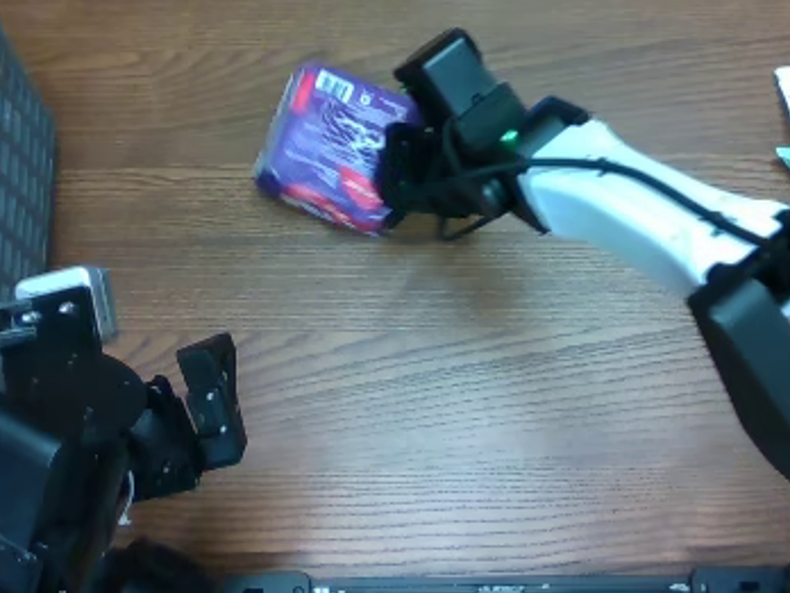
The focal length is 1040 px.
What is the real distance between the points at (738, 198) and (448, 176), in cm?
28.6
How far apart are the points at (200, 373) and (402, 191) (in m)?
0.298
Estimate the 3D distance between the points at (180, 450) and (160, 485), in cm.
2.5
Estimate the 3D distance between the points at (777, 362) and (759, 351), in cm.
1.1
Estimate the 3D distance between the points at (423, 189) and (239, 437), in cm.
31.1
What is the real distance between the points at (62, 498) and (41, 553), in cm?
2.3
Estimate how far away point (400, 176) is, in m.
0.816
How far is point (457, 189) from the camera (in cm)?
77.8
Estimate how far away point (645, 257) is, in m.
0.573
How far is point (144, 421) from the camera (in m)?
0.535
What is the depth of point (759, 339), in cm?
47.3
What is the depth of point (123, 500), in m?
0.507
